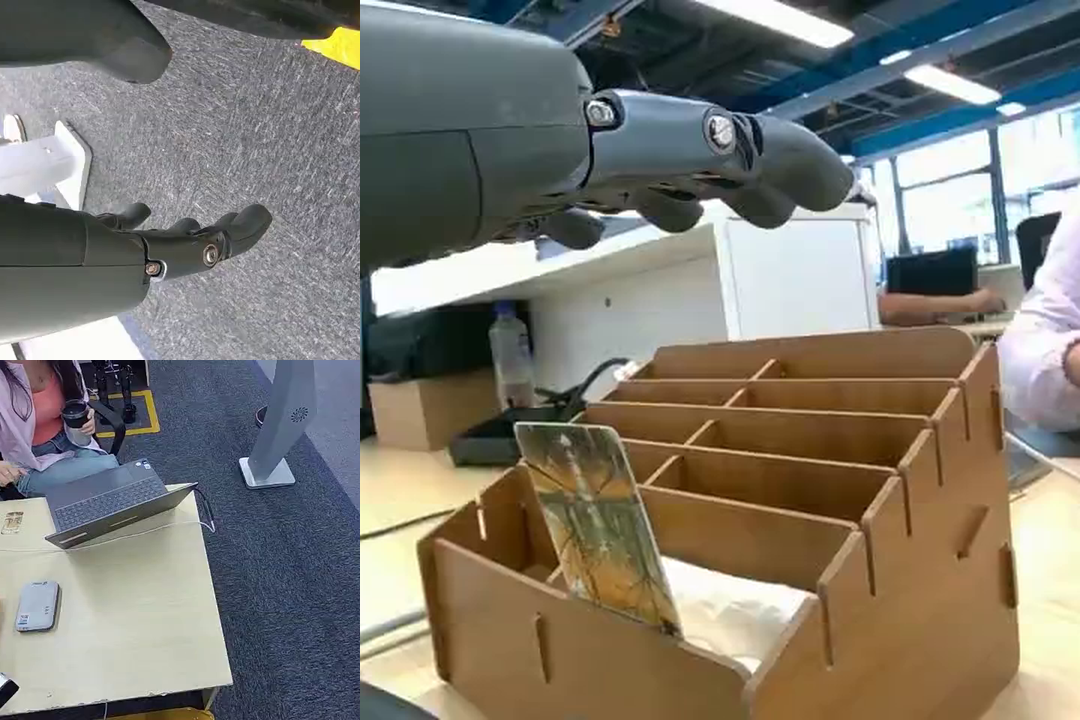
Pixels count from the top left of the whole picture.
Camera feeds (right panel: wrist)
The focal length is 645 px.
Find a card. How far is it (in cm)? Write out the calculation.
Pixel: (600, 525)
Opposite edges: (561, 422), (626, 616)
Apparent size = sqrt((626 - 561)^2 + (616 - 422)^2) = 205 px
True size ≈ 5.9 cm
Distance = focal length * true size / apparent size = 645 * 5.9 / 205 = 18.6 cm
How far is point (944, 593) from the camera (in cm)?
20.0
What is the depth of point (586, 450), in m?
0.17
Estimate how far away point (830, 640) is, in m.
0.16
